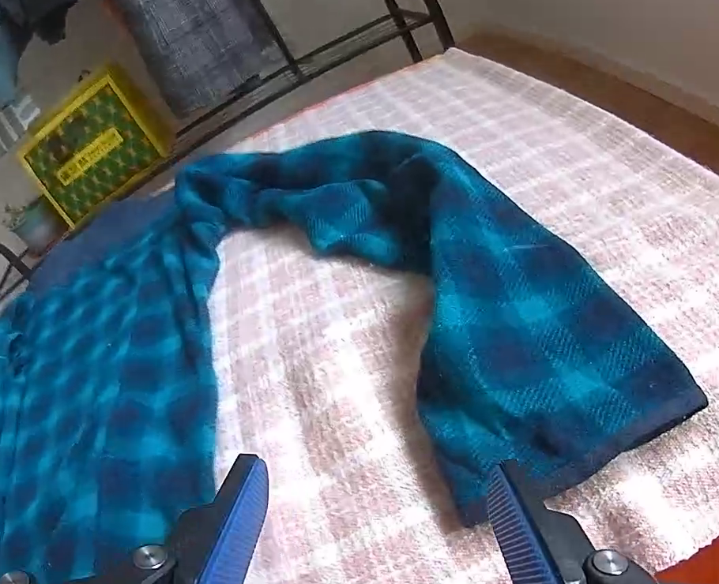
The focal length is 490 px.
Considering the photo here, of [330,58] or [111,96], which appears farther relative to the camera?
[330,58]

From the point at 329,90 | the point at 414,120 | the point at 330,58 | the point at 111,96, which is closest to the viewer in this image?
the point at 414,120

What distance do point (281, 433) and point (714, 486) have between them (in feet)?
0.72

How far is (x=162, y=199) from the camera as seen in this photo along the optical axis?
23.22 inches

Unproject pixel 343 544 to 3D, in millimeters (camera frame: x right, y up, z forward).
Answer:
(-8, -116, 202)

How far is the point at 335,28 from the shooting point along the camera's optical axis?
1364 mm

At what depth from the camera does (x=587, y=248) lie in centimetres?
26.8

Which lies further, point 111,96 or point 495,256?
point 111,96

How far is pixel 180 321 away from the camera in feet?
1.19

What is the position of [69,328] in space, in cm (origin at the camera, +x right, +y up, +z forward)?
(-31.9, -3.4, 46.3)

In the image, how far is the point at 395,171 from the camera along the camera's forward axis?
0.34 meters

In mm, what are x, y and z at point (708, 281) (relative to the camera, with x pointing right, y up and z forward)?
(190, 10, 216)

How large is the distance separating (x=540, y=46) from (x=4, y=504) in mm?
1592

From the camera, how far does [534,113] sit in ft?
1.33

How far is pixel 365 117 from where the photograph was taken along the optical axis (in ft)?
1.77

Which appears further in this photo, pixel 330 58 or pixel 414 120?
pixel 330 58

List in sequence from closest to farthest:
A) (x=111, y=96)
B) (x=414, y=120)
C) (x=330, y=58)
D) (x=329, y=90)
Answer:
(x=414, y=120) < (x=111, y=96) < (x=330, y=58) < (x=329, y=90)

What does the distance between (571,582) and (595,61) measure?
1326 millimetres

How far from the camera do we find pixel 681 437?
0.556 ft

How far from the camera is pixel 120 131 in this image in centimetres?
99.7

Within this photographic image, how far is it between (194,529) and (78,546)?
0.759 feet

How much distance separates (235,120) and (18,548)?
1000 mm

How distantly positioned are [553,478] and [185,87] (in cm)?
97.5
